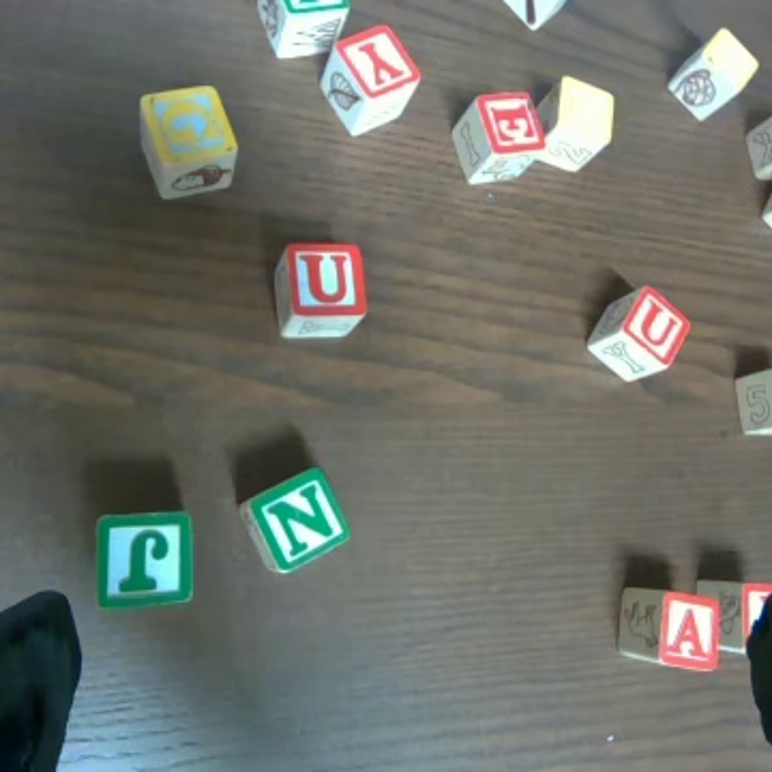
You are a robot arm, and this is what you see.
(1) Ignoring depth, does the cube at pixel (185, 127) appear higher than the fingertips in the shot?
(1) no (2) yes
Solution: 2
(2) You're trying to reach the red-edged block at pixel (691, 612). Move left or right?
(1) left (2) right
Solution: 2
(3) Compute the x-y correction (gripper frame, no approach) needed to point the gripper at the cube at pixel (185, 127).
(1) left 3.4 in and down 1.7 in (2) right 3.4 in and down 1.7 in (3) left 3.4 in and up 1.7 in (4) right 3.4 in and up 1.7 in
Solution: 3
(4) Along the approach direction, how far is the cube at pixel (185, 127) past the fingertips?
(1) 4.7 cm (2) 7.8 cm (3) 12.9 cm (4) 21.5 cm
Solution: 4
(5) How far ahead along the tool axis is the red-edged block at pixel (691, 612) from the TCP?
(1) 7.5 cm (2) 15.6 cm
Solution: 2
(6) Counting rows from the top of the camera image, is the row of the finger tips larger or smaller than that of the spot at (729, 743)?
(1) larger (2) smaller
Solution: 2
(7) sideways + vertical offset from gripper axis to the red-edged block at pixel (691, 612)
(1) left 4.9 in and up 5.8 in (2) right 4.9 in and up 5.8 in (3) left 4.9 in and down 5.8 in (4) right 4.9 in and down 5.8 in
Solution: 4
